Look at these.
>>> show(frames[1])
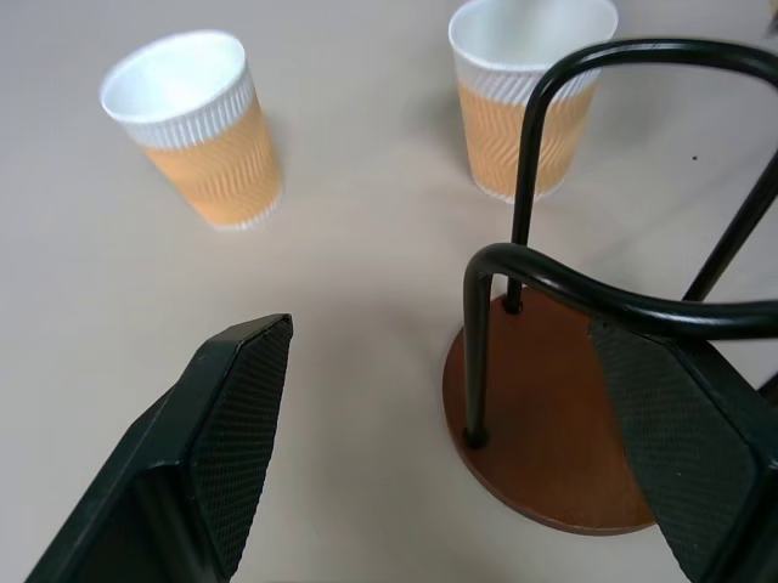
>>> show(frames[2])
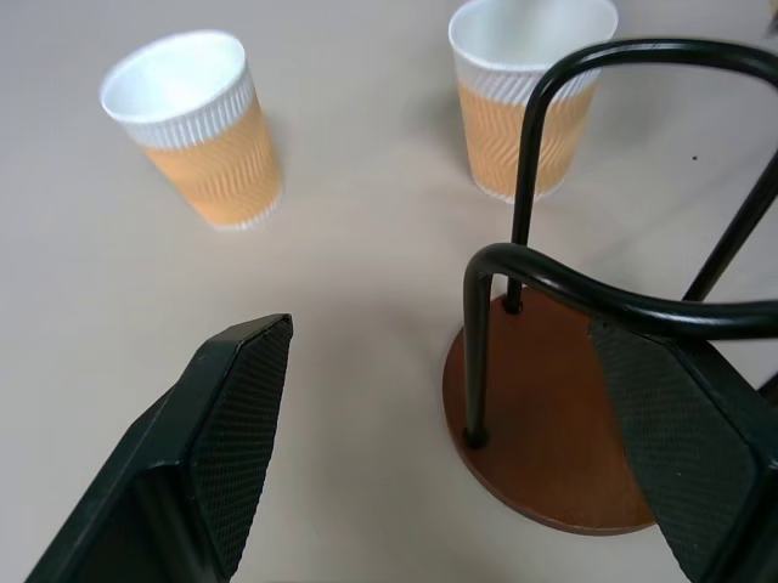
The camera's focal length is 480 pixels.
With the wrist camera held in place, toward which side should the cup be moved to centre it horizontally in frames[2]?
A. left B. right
B
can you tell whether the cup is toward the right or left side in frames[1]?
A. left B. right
A
